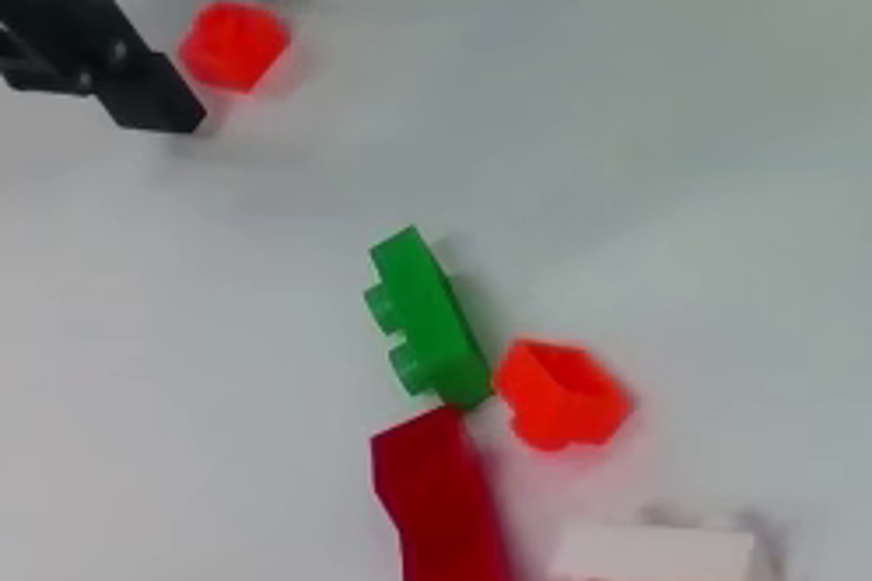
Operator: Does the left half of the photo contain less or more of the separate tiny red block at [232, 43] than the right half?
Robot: More
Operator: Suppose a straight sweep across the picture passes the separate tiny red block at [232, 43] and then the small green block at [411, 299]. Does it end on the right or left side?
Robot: Right
